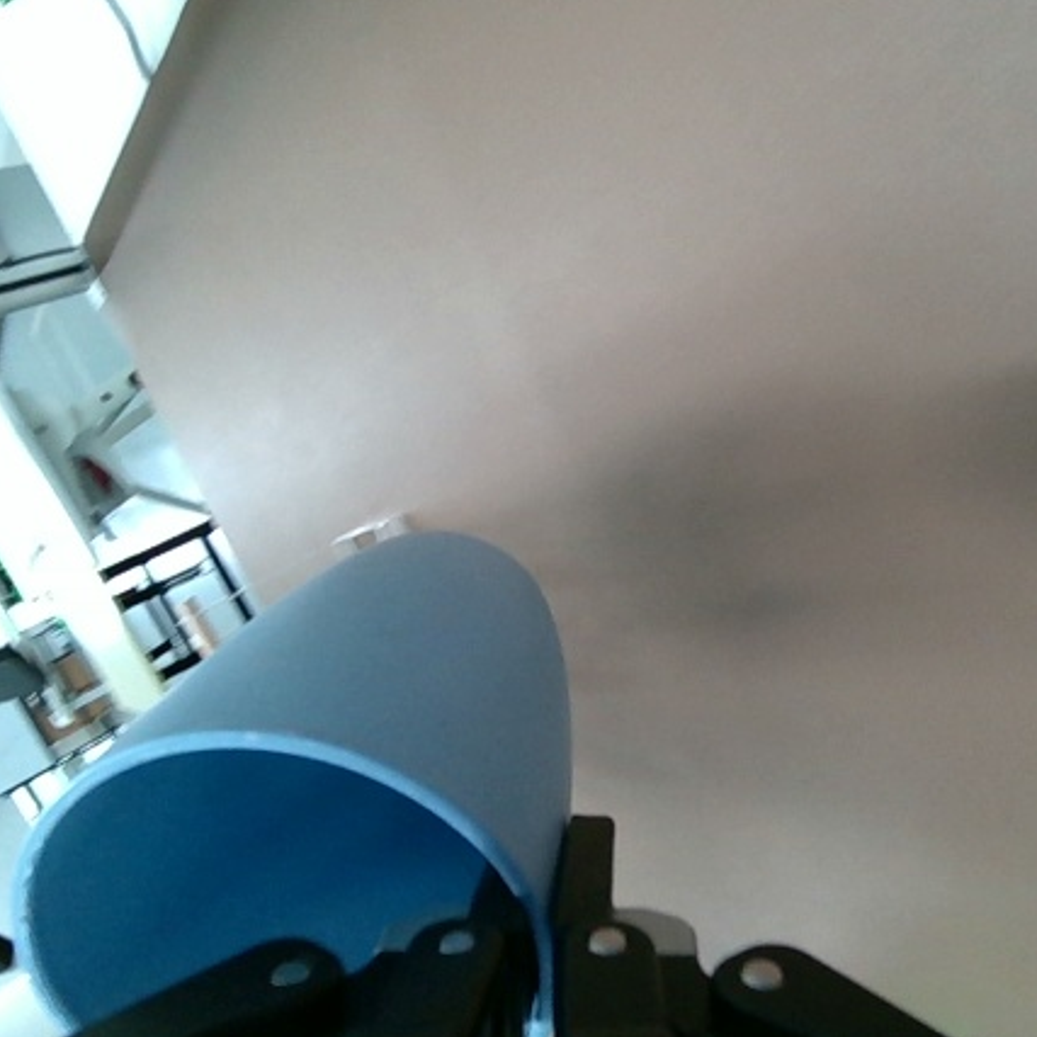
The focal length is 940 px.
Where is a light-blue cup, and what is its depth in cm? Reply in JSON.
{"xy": [197, 817], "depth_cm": 16.5}
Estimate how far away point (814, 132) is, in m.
0.377
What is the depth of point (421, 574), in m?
0.179
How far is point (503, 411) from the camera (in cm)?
62.8
